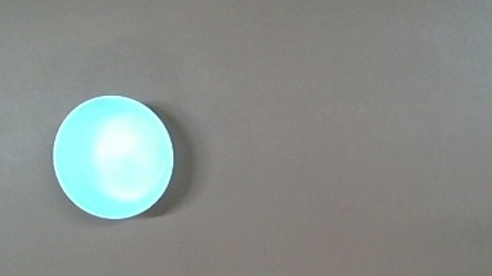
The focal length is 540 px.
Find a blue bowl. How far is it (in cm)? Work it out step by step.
Pixel: (112, 157)
Edge pixels: (69, 113), (157, 201)
Size in pixels = √((157 − 69)² + (201 − 113)²) = 124 px
Physical size ≈ 12.4 cm
Distance from the camera = focal length × physical size / size in pixels = 540 × 12.4 / 124 = 54.0 cm
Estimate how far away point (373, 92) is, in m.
0.54
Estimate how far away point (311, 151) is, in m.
0.56
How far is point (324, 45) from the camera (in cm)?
54.1
